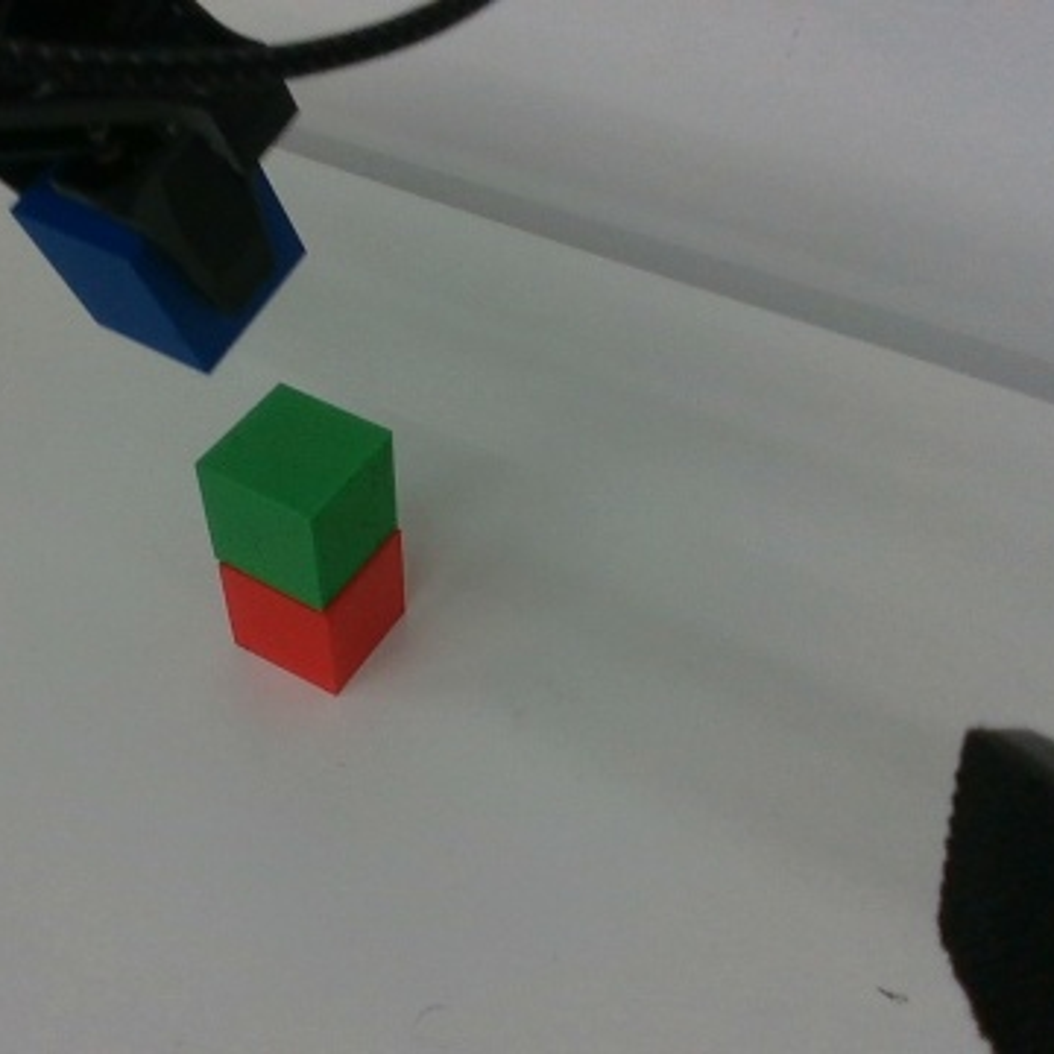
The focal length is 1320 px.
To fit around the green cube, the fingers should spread 7.2 cm.
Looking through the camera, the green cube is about 44.6 cm away.
